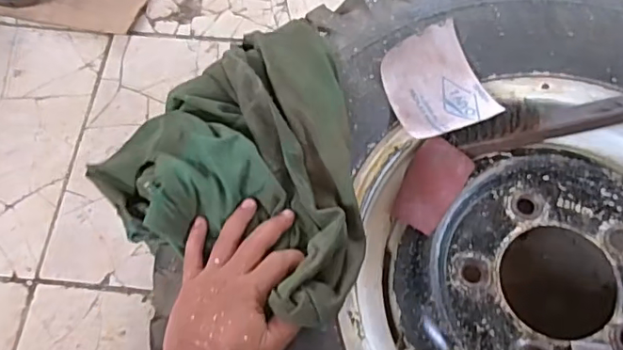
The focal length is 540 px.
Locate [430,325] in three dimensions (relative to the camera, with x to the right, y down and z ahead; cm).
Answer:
(11.3, 14.3, 51.5)

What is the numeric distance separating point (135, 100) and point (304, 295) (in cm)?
50.7

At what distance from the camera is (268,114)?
20.71 inches

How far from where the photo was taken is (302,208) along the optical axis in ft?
1.646

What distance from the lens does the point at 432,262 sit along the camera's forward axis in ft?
1.753

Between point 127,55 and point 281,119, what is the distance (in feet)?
1.438

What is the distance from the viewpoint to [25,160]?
0.773m

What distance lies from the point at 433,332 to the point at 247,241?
0.197 metres

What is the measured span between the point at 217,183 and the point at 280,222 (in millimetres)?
68

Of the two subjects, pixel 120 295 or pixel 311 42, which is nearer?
pixel 311 42

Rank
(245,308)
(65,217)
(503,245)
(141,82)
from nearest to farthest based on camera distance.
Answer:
(245,308) < (503,245) < (65,217) < (141,82)

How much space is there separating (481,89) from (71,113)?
0.588 metres

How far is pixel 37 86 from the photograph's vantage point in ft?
2.720

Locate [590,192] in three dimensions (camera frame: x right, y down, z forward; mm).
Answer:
(294, 18, 572)

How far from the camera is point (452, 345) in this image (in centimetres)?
50.1

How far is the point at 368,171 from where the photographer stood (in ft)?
1.859

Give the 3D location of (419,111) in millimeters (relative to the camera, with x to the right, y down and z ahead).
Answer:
(114, -67, 573)

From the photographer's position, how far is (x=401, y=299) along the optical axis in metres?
0.540

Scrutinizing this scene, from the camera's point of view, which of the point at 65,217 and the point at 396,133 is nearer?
the point at 396,133

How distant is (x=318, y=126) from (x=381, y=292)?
0.185 m

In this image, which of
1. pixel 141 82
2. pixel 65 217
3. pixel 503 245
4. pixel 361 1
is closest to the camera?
pixel 503 245

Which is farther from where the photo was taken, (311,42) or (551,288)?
(551,288)

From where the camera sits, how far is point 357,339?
50.3 cm
